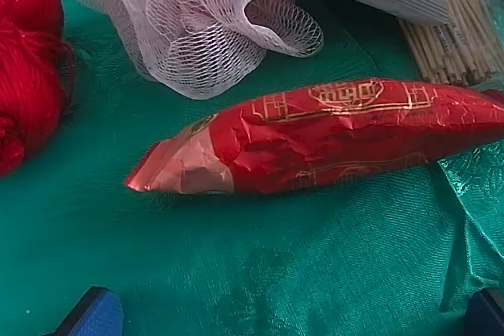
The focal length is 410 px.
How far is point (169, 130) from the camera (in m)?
0.155
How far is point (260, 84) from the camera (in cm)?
16.9
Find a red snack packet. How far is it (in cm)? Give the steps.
Position in the image: (339, 130)
Endpoints: (326, 84), (346, 180)
Size in pixels = √((346 − 326)² + (180 − 84)²) = 98 px
True size ≈ 3.1 cm
Distance from the camera = focal length × true size / size in pixels = 410 × 3.1 / 98 = 13.0 cm
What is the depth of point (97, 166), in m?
0.146
